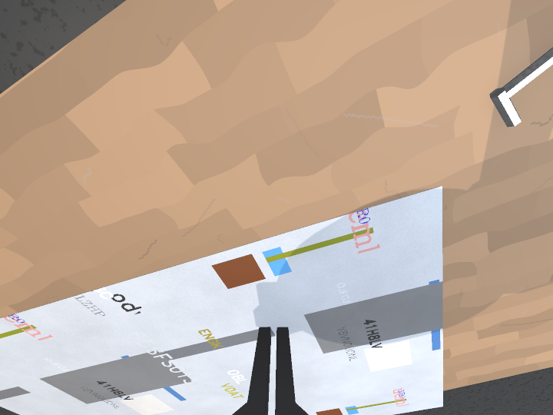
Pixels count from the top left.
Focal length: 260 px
What's the distance from my viewpoint to the hex key seen at column 515, row 85? A rough figure will do. Answer: 7 centimeters.
distance from camera to the surface at column 133, row 315? A rough figure will do. Answer: 13 centimeters.
Which of these two is further from the camera: the surface at column 434, row 403, the surface at column 167, row 381? Answer: The surface at column 434, row 403.
The hex key seen at column 515, row 85 is how far from the surface at column 167, row 381? A rough figure will do. Answer: 22 centimeters.
